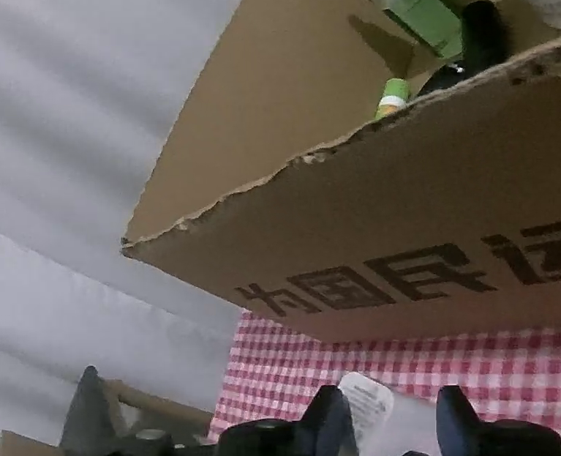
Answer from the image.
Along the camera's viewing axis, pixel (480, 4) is 260 millimeters out.
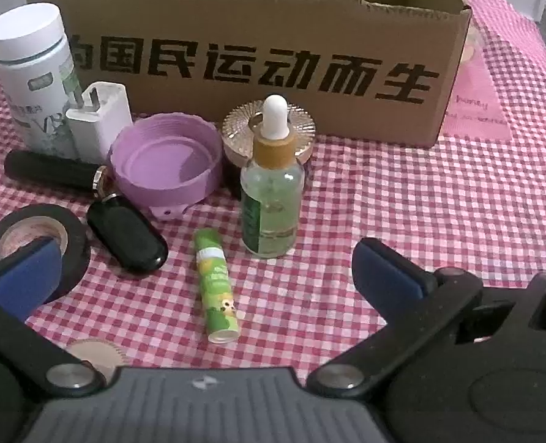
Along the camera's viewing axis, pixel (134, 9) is 269 millimeters out.
